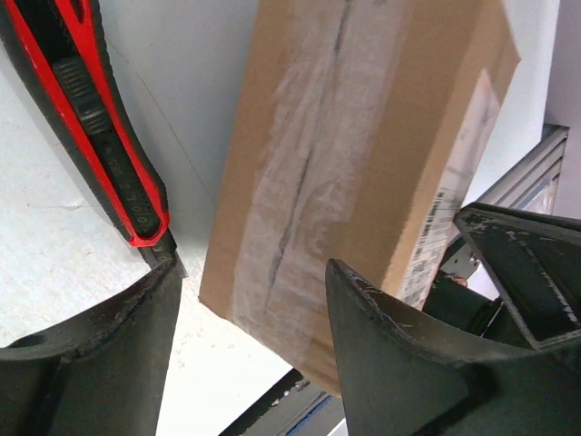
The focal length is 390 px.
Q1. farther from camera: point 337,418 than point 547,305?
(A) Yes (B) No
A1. A

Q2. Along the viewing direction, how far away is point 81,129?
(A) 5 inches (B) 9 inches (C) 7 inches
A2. C

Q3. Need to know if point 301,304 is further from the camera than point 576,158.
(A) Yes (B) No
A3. B

